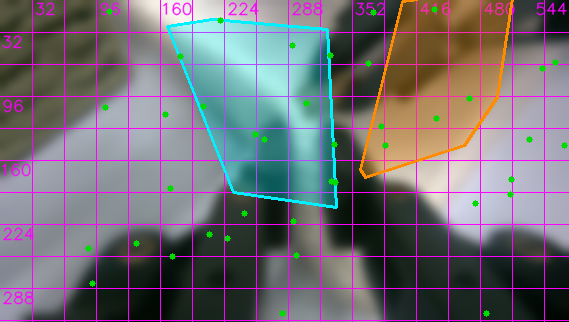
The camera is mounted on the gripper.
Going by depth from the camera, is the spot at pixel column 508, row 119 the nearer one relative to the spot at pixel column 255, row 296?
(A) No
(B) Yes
A
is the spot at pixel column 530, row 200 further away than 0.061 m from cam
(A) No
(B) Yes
B
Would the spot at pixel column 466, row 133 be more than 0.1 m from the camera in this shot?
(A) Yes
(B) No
A
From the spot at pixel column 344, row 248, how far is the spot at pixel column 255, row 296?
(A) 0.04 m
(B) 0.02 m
A
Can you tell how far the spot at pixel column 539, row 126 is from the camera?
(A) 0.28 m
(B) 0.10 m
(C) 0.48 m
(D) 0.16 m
D
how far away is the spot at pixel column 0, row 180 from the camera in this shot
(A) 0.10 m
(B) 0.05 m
A
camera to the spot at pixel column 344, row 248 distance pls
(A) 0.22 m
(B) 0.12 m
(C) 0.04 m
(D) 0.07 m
D
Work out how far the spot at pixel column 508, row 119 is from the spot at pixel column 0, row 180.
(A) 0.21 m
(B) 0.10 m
A
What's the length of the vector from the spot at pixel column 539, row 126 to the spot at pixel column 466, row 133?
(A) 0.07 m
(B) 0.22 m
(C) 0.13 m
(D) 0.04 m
A
